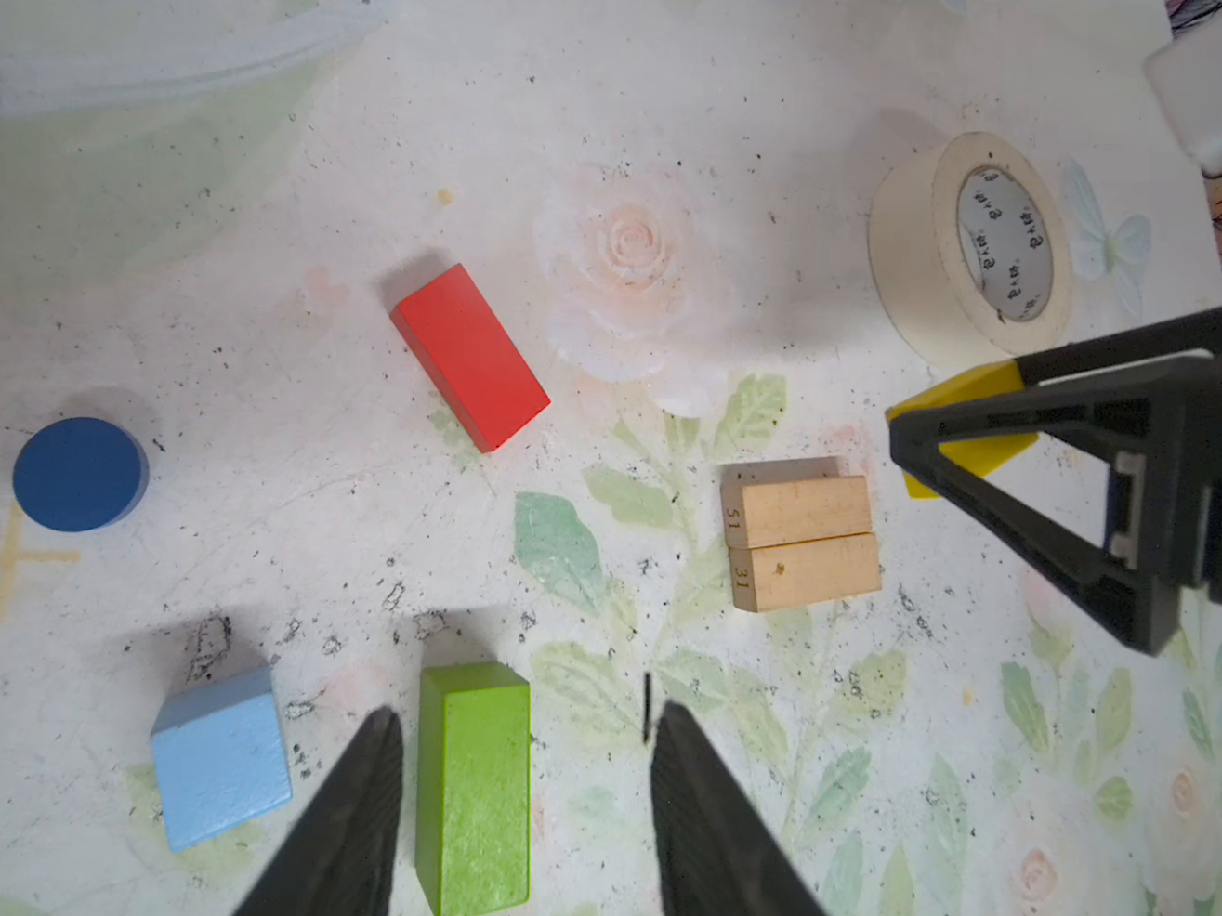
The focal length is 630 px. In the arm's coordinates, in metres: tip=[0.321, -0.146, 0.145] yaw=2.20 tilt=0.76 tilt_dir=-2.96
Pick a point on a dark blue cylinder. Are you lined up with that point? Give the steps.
Dark blue cylinder: at (80, 473)
Going straight down, the gripper lands at: (377, 629)
Offset right in the picture ≈ -0.087 m
Offset up in the picture ≈ 0.046 m
Picture right, in the arm's axes = (cos(yaw), sin(yaw)) = (cos(2.20), sin(2.20)) = (-0.589, 0.808)
Picture up, in the arm's axes = (-sin(yaw), cos(yaw)) = (-0.808, -0.589)
Move = offset right · picture right + offset up · picture up = -0.087 · (-0.589, 0.808) + 0.046 · (-0.808, -0.589) = (0.014, -0.097) m
Target = tip + move = (0.321, -0.146) + (0.014, -0.097) = (0.335, -0.243) m
Distance to move = √(0.014² + (-0.097)²) = 0.098 m
Lined up (within 0.02 m)? 0.098 ≥ 0.02, so no
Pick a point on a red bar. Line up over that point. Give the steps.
Red bar: at (471, 358)
Going straight down, the gripper lands at: (377, 629)
Offset right in the picture ≈ 0.027 m
Offset up in the picture ≈ 0.088 m
Picture right, in the arm's axes = (cos(yaw), sin(yaw)) = (cos(2.20), sin(2.20)) = (-0.589, 0.808)
Picture up, in the arm's axes = (-sin(yaw), cos(yaw)) = (-0.808, -0.589)
Move = offset right · picture right + offset up · picture up = 0.027 · (-0.589, 0.808) + 0.088 · (-0.808, -0.589) = (-0.087, -0.030) m
Target = tip + move = (0.321, -0.146) + (-0.087, -0.030) = (0.234, -0.176) m
Distance to move = √((-0.087)² + (-0.030)²) = 0.092 m
Lined up before moving (within 0.02 m)? 0.092 ≥ 0.02, so no
